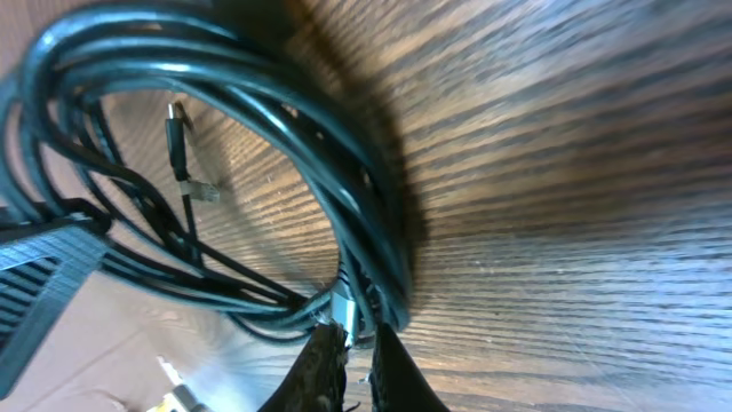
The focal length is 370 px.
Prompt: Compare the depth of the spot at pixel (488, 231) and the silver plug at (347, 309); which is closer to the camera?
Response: The spot at pixel (488, 231)

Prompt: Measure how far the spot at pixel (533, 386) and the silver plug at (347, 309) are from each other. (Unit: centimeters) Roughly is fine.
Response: 6cm

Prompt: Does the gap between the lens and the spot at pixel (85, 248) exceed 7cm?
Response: Yes

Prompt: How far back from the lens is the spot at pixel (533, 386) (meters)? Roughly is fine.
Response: 0.11m

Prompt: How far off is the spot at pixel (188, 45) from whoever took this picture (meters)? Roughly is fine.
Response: 0.09m

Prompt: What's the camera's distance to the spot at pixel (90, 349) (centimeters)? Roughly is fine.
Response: 73cm

